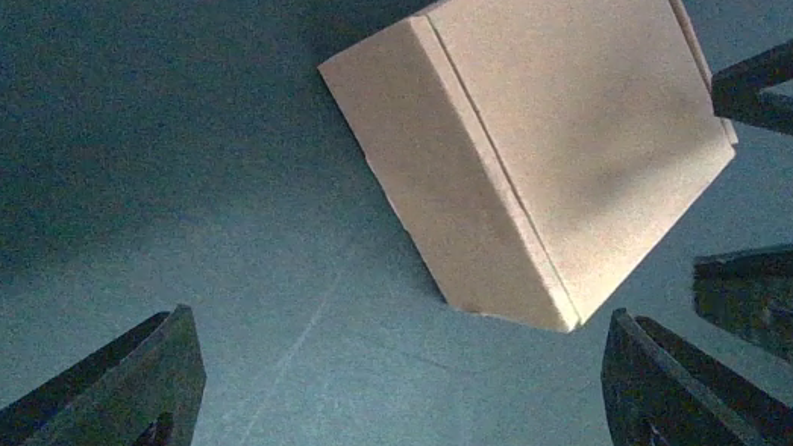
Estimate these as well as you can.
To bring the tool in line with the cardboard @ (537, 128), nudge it right.
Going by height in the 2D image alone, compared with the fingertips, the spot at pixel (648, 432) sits lower.
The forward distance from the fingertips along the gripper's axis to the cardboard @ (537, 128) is 9 centimetres.
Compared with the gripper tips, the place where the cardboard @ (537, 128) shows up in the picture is higher.
